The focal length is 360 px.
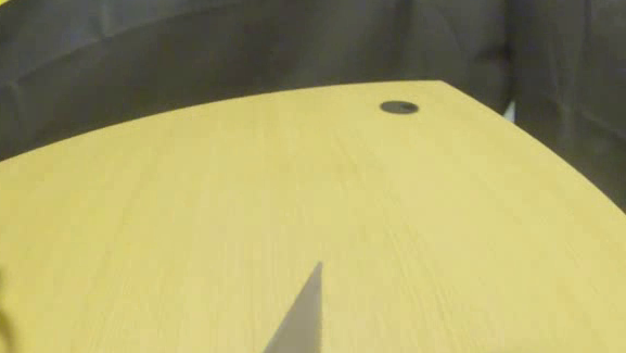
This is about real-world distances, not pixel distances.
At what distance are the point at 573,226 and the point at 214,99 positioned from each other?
633 mm

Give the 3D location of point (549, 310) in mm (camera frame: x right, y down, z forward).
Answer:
(154, 85, 169)

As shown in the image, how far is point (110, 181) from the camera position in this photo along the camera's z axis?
356mm

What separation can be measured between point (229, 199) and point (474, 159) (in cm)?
24.4

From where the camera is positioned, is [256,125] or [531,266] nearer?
[531,266]

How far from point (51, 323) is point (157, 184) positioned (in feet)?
0.627

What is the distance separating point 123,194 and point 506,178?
15.06 inches

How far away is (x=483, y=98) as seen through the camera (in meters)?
0.698

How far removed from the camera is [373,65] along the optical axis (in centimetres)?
66.0

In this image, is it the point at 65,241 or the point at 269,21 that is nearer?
the point at 65,241

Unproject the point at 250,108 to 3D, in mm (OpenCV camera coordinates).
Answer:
(-89, -116, 497)

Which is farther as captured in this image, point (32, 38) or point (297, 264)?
point (32, 38)

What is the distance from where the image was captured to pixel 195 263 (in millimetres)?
231

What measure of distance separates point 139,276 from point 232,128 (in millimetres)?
261

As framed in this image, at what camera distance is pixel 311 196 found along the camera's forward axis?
291 millimetres

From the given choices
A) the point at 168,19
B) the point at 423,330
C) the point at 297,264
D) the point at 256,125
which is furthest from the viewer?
the point at 168,19

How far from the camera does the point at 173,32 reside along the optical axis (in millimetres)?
585

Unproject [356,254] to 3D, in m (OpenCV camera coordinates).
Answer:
(0.030, 0.059, 0.228)

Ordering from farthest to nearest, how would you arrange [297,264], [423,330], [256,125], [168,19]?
[168,19] > [256,125] > [297,264] > [423,330]

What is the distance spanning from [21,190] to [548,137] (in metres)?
0.909

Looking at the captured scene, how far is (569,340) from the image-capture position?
14.7 cm

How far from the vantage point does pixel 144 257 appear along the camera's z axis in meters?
0.239

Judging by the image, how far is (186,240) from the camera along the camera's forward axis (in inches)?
9.99
